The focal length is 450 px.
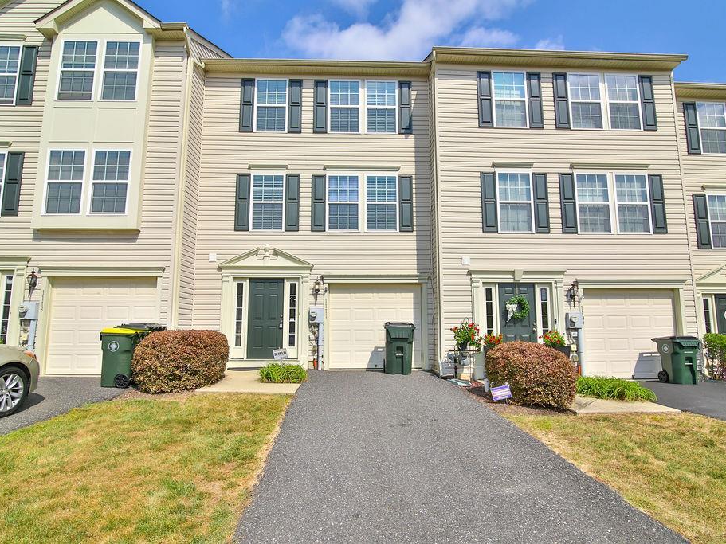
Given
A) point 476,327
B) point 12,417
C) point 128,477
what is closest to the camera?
point 128,477

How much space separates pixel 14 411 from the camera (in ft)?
19.8

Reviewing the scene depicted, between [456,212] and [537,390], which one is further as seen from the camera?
[456,212]

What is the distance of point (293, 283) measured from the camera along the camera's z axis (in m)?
10.4

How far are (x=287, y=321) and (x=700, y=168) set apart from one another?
11190 millimetres

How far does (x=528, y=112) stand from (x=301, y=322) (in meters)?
7.43

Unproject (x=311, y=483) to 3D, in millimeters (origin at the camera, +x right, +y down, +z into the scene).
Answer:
(-465, 1926, 4061)

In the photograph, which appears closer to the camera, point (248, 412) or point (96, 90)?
point (248, 412)

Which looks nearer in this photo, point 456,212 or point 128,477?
point 128,477

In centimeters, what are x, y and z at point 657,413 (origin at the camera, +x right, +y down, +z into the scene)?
(439, 211, 665)

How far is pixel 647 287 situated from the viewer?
34.2 ft

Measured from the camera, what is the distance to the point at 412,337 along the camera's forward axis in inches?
388

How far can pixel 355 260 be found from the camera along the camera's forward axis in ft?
34.5

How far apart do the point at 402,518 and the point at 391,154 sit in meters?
8.88

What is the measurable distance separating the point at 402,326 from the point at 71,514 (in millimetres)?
7097

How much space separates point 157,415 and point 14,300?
587 centimetres

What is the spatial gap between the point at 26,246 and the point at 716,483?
12.1 meters

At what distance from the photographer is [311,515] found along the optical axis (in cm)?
348

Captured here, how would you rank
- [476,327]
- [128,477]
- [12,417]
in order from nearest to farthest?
[128,477], [12,417], [476,327]

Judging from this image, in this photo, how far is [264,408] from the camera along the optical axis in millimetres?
6332

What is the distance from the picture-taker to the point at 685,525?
3.36 metres

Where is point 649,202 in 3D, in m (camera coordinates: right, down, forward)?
(6.88, -1.67, 10.73)

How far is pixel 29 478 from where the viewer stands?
4004mm
